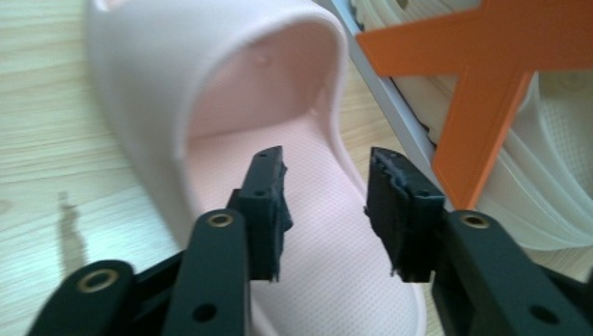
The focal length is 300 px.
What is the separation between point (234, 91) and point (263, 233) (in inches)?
4.64

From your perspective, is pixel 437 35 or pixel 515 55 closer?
pixel 515 55

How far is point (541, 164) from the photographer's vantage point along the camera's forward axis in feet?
0.51

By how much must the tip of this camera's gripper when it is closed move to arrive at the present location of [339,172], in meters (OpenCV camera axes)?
(0.016, 0.001, 0.074)

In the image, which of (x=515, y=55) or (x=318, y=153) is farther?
(x=318, y=153)

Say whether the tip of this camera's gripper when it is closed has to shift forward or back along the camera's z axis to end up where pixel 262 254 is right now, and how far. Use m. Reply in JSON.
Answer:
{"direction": "back", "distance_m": 0.031}

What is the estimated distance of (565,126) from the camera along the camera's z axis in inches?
7.84

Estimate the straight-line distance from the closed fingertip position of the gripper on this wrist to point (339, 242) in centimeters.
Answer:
6.8

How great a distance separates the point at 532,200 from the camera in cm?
16.1

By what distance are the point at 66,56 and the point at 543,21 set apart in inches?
8.95

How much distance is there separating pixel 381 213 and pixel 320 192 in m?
0.08

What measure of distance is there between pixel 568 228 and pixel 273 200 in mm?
170

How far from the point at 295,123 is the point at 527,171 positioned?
0.13 metres

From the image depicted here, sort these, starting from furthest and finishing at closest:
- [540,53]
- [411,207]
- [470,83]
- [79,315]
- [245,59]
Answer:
[245,59], [470,83], [540,53], [411,207], [79,315]

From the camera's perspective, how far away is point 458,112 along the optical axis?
0.17 meters

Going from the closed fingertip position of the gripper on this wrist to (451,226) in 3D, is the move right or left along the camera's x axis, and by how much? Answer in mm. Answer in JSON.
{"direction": "right", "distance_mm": 27}

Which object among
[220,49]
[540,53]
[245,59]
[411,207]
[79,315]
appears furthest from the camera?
[245,59]

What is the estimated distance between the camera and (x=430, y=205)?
0.08 m

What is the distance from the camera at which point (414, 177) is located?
0.09 meters

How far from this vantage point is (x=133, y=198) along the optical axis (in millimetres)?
145

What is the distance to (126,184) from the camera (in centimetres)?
14.7

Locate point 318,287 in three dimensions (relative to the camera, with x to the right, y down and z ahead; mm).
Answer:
(11, 60, 152)

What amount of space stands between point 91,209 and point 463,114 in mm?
193

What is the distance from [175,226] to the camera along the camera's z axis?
14.1 cm

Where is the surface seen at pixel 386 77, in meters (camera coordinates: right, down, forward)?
(0.063, -0.063, 0.212)

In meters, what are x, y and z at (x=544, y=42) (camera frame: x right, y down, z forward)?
(0.102, -0.052, 0.124)

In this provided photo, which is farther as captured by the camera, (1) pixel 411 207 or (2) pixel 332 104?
(2) pixel 332 104
